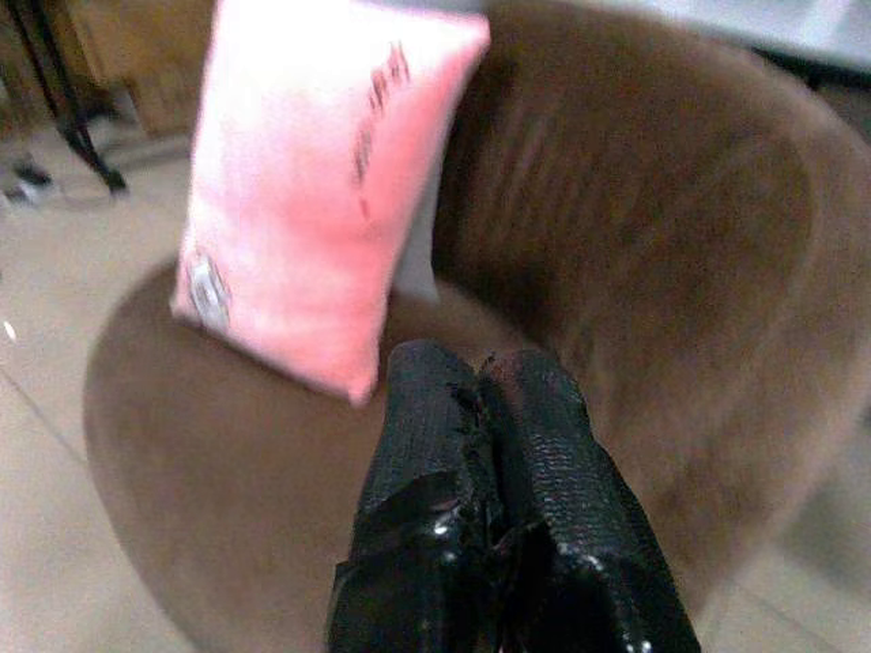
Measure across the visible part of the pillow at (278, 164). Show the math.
Physical size ≈ 23.6 cm
Endpoints: (196, 137), (414, 209)
Apparent size = √((414 - 196)² + (209 - 137)²) = 230 px
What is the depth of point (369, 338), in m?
0.580
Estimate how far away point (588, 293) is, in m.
0.620
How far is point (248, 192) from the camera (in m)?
0.525
